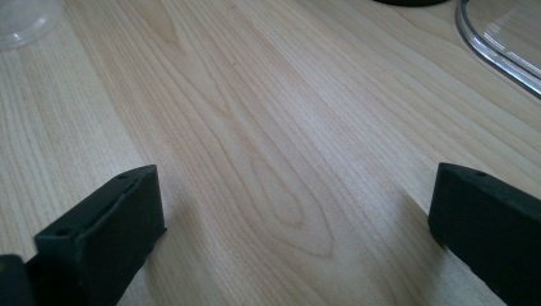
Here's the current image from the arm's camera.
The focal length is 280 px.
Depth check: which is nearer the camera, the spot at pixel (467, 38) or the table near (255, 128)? the table near (255, 128)
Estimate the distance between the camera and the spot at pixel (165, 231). around 0.094m
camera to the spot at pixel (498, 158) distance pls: around 0.107m
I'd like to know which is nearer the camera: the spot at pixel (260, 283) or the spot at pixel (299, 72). the spot at pixel (260, 283)
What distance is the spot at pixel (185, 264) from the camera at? around 0.091m
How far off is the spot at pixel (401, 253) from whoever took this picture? around 0.092m
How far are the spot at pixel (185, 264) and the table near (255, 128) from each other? around 0.057m
